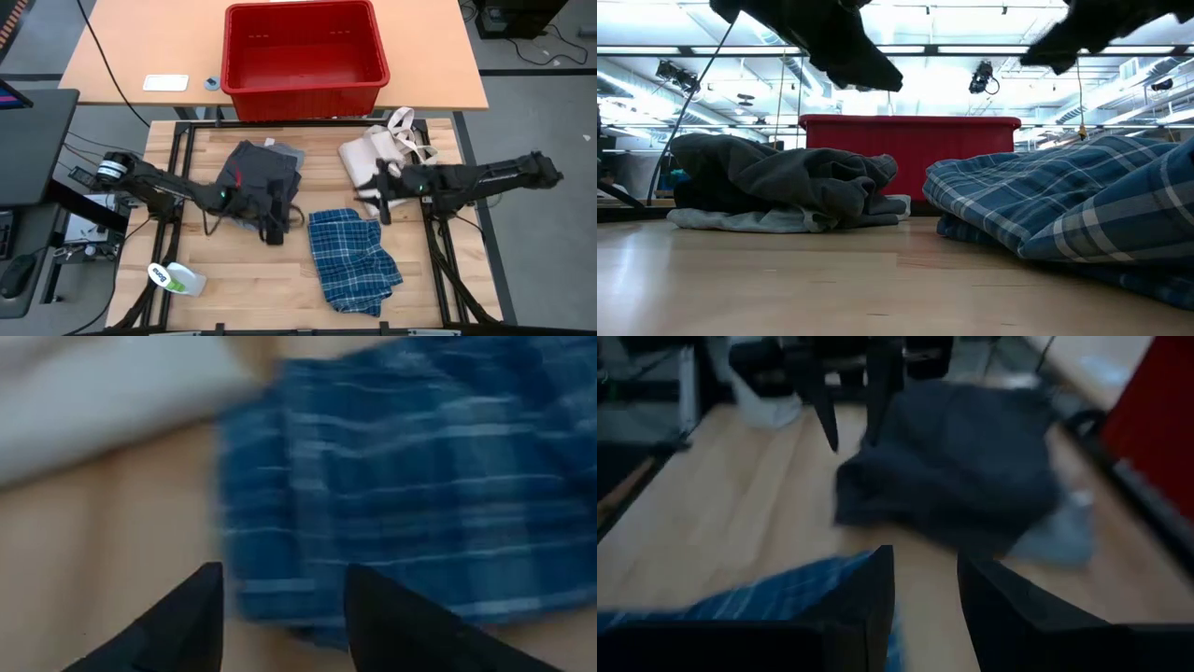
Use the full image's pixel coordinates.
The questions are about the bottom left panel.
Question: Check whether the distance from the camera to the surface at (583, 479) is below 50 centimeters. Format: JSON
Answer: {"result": true}

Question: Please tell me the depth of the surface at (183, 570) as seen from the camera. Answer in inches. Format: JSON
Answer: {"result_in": 11.5}

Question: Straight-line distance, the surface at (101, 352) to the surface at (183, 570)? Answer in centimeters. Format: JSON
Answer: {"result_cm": 23.3}

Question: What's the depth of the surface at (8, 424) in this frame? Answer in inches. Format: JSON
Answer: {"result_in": 13.3}

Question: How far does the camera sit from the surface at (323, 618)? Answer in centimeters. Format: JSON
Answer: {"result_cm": 21.5}

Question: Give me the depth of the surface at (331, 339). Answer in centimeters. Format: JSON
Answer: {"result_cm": 43.5}

